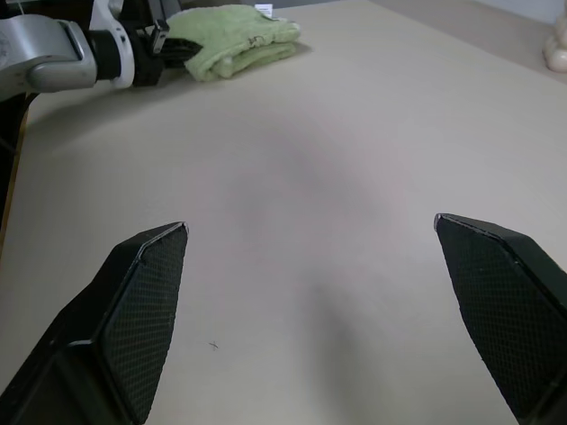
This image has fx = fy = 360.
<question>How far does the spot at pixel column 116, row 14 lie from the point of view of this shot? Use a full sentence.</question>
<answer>The spot at pixel column 116, row 14 is at a depth of 374 millimetres.</answer>
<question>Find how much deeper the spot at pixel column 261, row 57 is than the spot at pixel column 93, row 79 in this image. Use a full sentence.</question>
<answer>The extra depth of the spot at pixel column 261, row 57 over the spot at pixel column 93, row 79 is 99 millimetres.</answer>
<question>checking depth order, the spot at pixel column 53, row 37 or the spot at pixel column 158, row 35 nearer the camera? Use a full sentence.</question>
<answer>Comparing how far the spot at pixel column 53, row 37 and the spot at pixel column 158, row 35 are from the camera, the nearer is the spot at pixel column 53, row 37.</answer>
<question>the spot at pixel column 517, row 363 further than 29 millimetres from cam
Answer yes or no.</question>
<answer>yes</answer>
